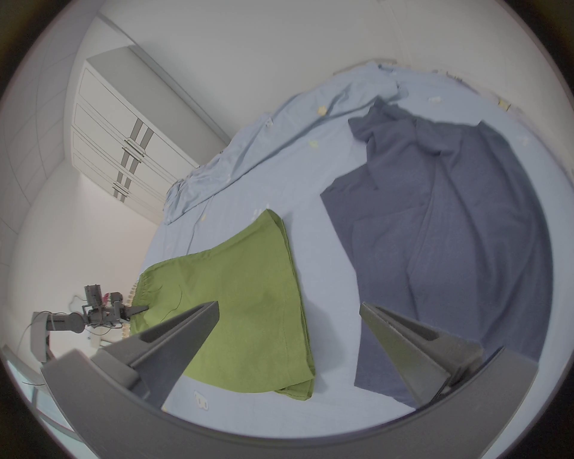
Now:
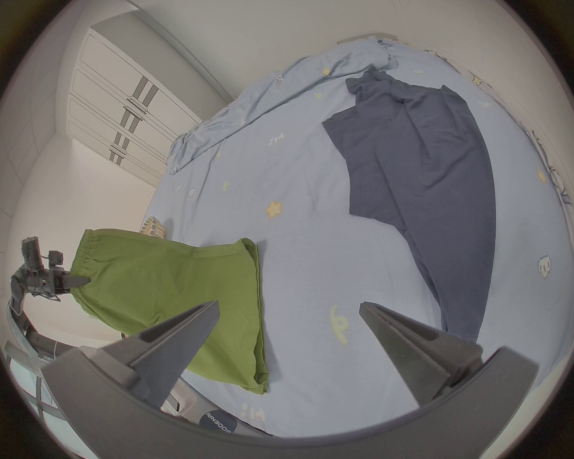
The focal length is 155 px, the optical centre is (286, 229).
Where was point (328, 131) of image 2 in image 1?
[330, 213]
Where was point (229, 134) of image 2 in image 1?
[216, 191]
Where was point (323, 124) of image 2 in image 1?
[321, 197]
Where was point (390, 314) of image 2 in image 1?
on the gripper
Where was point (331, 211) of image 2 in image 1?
[326, 368]
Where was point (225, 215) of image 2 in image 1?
hidden
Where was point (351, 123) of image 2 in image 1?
[363, 199]
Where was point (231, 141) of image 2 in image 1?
[217, 201]
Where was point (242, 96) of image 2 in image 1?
[233, 143]
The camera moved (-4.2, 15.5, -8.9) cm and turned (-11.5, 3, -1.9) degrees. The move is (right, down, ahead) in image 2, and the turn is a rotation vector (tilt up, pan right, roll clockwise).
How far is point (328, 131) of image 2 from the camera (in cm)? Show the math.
Match in image 1: (330, 213)
Lens distortion: too large to triangulate
Estimated depth: about 31.7 cm
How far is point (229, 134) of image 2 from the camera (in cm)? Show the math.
Match in image 1: (216, 191)
Lens distortion: too large to triangulate
Estimated depth: about 60.4 cm
